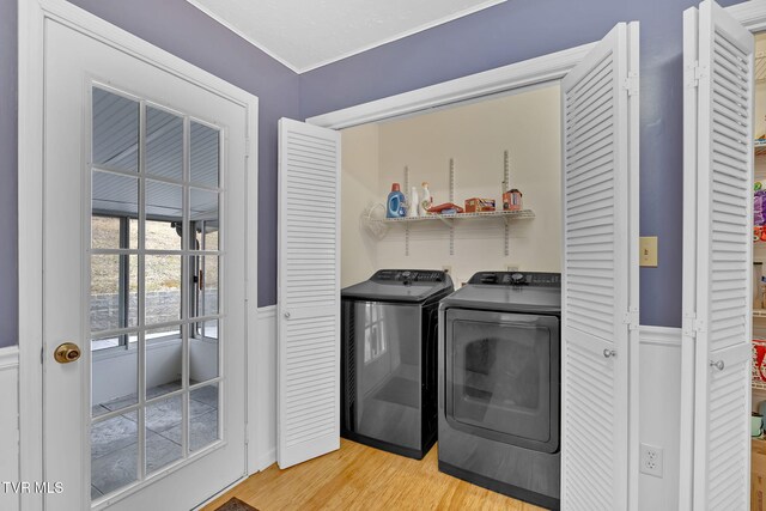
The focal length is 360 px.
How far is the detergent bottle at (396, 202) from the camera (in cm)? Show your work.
Edges: (396, 182), (396, 218)
True span ≈ 30.4 cm
Apparent span = 218 - 182 = 36 px
Distance = focal length * true span / apparent span = 360 * 30.4 / 36 = 304.0 cm
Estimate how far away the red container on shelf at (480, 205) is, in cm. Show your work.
Edges: (464, 205), (495, 204)
True span ≈ 24.0 cm
Apparent span = sqrt((495 - 464)^2 + (205 - 204)^2) = 31 px
Distance = focal length * true span / apparent span = 360 * 24.0 / 31 = 278.7 cm
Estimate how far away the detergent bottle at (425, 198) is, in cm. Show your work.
Edges: (425, 182), (423, 215)
True span ≈ 29.2 cm
Apparent span = sqrt((425 - 423)^2 + (215 - 182)^2) = 33 px
Distance = focal length * true span / apparent span = 360 * 29.2 / 33 = 318.5 cm
